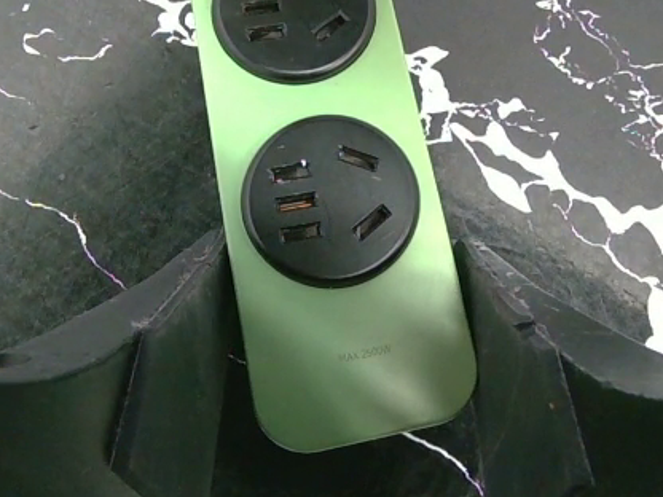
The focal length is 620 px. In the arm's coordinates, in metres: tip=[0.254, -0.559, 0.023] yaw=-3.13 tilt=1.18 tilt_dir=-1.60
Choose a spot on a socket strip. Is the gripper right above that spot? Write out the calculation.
Socket strip: at (354, 363)
Spot straight below the gripper: (351, 258)
Offset right in the image ≈ -0.001 m
Offset up in the image ≈ -0.025 m
Image right, in the arm's axes = (cos(yaw), sin(yaw)) = (cos(-3.13), sin(-3.13)) = (-1.000, -0.012)
Image up, in the arm's axes = (-sin(yaw), cos(yaw)) = (0.012, -1.000)
Move = offset right * image right + offset up * image up = -0.001 * (-1.000, -0.012) + (-0.025) * (0.012, -1.000) = (0.001, 0.025) m
Goal = tip + move = (0.254, -0.559) + (0.001, 0.025) = (0.255, -0.534) m
Distance to move = sqrt(0.001^2 + 0.025^2) = 0.025 m
Lined up (within 0.02 m)? 0.025 >= 0.02, so no
